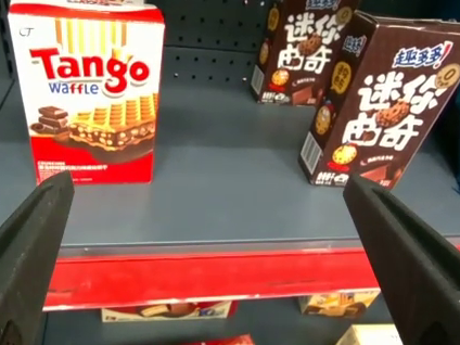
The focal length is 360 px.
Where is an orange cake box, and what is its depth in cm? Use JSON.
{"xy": [87, 43], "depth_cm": 23.3}
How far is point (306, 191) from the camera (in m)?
0.343
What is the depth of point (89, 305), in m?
0.267
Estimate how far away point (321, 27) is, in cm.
43.5
